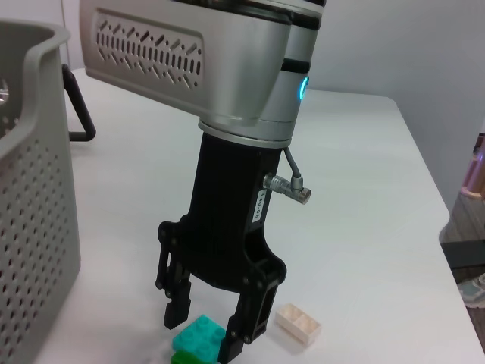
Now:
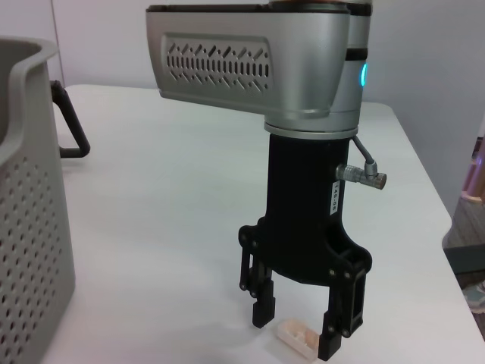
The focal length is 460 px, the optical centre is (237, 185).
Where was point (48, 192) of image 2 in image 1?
[57, 175]
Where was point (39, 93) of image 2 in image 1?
[52, 78]
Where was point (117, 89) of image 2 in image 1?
hidden
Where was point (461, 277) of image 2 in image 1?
[457, 272]
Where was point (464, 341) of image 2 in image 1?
[455, 332]
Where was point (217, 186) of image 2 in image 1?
hidden
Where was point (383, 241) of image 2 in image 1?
[381, 233]
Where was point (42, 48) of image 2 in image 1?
[54, 34]
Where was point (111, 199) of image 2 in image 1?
[116, 183]
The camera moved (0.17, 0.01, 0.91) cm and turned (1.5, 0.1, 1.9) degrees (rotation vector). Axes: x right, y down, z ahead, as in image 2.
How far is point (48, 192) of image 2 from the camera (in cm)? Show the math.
Same point in image 1: (57, 175)
Lens distortion: small
Corrected for the turn = (57, 175) rotated by (-1.5, -0.1, -1.9) degrees = (56, 193)
Shift in x = 56 - 48 = 8 px, too small to triangulate
Depth ≈ 29.9 cm
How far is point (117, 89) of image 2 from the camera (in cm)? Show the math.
Same point in image 1: hidden, so can't triangulate
Depth ≈ 83.1 cm
